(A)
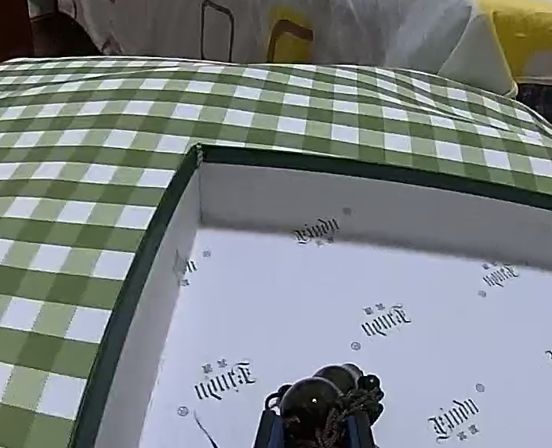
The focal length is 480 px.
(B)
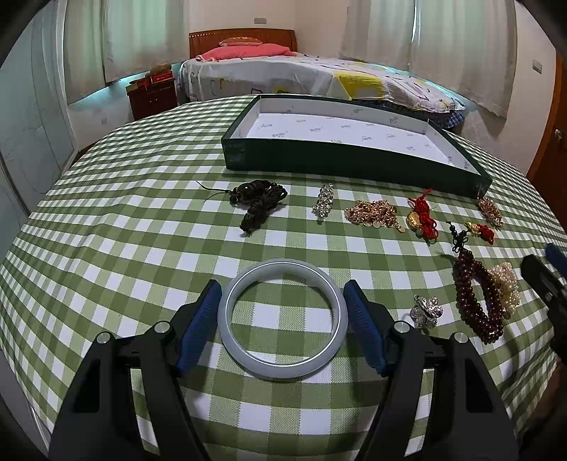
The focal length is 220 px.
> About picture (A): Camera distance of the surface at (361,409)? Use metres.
Roughly 0.121 m
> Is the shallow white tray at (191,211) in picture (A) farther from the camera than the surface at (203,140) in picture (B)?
Nope
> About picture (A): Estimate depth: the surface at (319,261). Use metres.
Roughly 0.181 m
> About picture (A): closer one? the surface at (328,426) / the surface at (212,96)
The surface at (328,426)
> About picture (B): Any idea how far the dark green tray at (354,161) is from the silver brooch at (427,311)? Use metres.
Roughly 0.148 m
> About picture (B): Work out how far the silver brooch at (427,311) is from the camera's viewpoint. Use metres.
Roughly 0.103 m
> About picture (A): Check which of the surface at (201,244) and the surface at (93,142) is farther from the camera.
The surface at (93,142)
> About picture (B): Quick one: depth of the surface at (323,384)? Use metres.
Roughly 0.088 m
